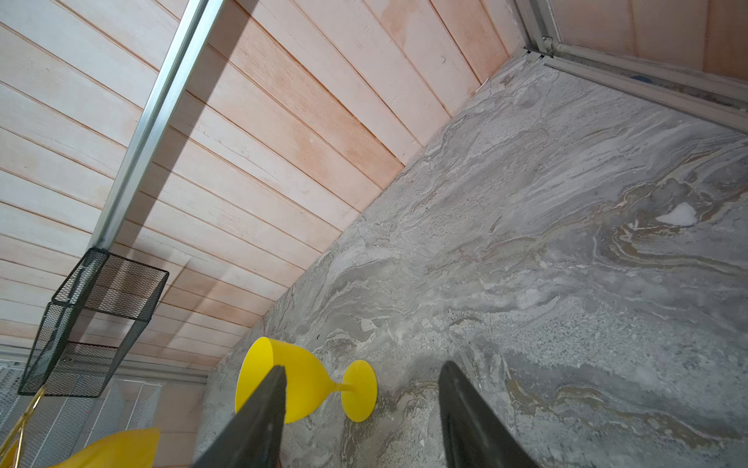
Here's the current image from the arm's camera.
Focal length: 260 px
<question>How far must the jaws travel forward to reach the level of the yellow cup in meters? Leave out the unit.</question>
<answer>0.136</answer>
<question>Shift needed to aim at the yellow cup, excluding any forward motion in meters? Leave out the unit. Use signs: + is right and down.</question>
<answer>(-0.059, +0.201)</answer>
